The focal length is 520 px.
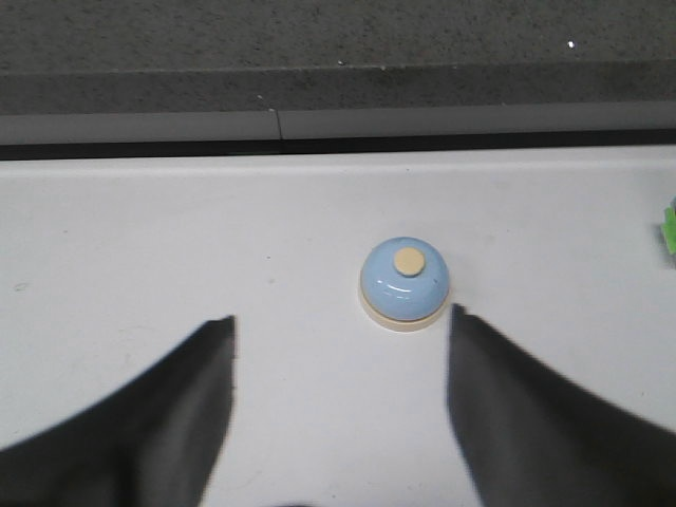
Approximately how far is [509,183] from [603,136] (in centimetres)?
9.2

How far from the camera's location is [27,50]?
37.3 cm

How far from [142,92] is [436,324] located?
26.4 cm

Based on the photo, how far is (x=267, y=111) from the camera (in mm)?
399

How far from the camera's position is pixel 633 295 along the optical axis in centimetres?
35.9

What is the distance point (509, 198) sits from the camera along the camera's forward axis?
0.405 metres

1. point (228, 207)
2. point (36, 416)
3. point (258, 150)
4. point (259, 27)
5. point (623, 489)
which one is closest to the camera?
point (623, 489)

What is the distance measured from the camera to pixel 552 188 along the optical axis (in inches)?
16.06

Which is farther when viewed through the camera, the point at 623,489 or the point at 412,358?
the point at 412,358

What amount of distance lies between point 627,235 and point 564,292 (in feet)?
0.232

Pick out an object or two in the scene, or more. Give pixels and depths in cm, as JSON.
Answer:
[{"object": "white worktop", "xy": [158, 244], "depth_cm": 39.6}]

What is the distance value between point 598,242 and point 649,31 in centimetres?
14.9

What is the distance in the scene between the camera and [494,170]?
1.378ft

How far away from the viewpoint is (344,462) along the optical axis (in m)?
0.312

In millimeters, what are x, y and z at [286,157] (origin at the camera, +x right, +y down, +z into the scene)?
(-44, -61, 437)

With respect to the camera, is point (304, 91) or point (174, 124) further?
point (174, 124)

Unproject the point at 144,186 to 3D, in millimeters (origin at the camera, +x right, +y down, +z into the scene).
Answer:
(-159, -36, 426)

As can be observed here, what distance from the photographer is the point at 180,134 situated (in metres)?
0.431
